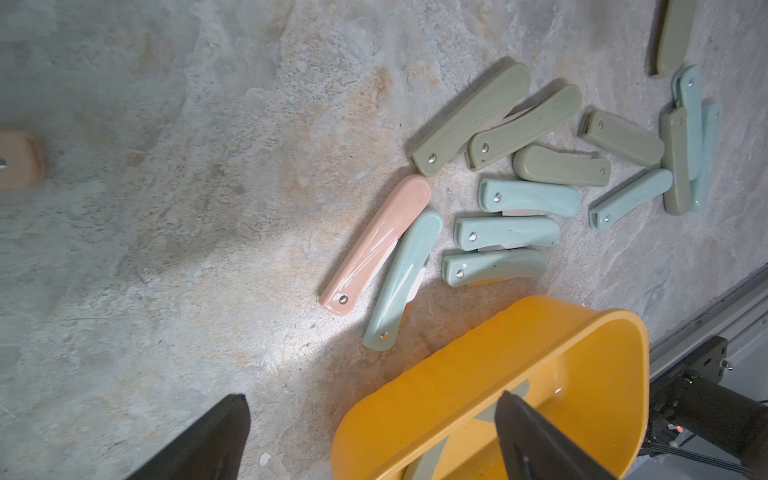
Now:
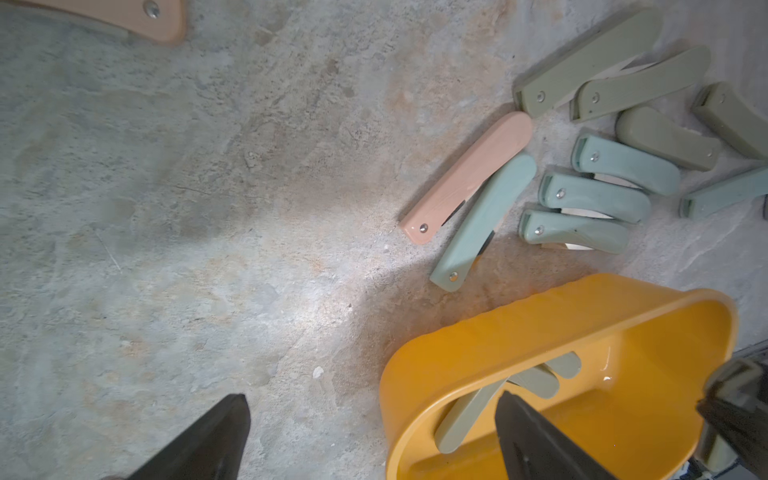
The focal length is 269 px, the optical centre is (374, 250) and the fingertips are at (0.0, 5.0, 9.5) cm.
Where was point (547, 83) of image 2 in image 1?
[436, 144]
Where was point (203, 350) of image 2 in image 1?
[130, 472]
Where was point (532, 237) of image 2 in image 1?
[454, 281]
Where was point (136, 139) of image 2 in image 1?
[8, 284]
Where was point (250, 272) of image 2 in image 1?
[168, 382]
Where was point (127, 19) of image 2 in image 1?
out of view
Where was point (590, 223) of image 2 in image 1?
[507, 255]
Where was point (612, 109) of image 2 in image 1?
[503, 154]
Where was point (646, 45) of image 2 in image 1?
[522, 92]
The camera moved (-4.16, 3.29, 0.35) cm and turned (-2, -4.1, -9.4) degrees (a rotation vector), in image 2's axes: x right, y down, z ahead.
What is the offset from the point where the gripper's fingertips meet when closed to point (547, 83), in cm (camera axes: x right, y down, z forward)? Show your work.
Match in image 1: (436, 144)
Lens distortion: small
With the camera's turn undone = (436, 144) rotated by (2, 4.1, 9.4) degrees = (476, 144)
Shift in x = 476 − 547 = -71 px
Pixels from centre = 476 − 374 = 102 px
Depth = (focal length × move right − pixels from centre × move ahead) ÷ shift = (269 × (-4.16) − 102 × 0.35) ÷ (-71) = (-1119.04 − 35.7) ÷ (-71) = -1154.74 ÷ (-71) = 16.3 cm
Right of the camera ≈ 10.6 cm
Down from the camera ≈ -9.5 cm
Offset = (right, down, depth) − fingertips = (10.6, -9.5, 16.3) − (0.0, 5.0, 9.5) = (10.6, -14.5, 6.8) cm
Is that point where the fingertips would close? no
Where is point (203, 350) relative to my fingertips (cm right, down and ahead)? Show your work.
Match in image 1: (130, 472)
Lens distortion: small
With the camera's turn undone = (130, 472) rotated by (2, 4.1, 9.4) degrees = (140, 407)
Shift in x = 140 − 203 = -63 px
Pixels from centre = 140 − 374 = -234 px
Depth = (focal length × move right − pixels from centre × move ahead) ÷ shift = (269 × (-4.16) − (-234) × 0.35) ÷ (-63) = (-1119.04 − (-81.9)) ÷ (-63) = -1037.14 ÷ (-63) = 16.5 cm
Right of the camera ≈ -10.5 cm
Down from the camera ≈ 5.7 cm
Offset = (right, down, depth) − fingertips = (-10.5, 5.7, 16.5) − (0.0, 5.0, 9.5) = (-10.5, 0.7, 7.0) cm
Is that point where the fingertips would close? no
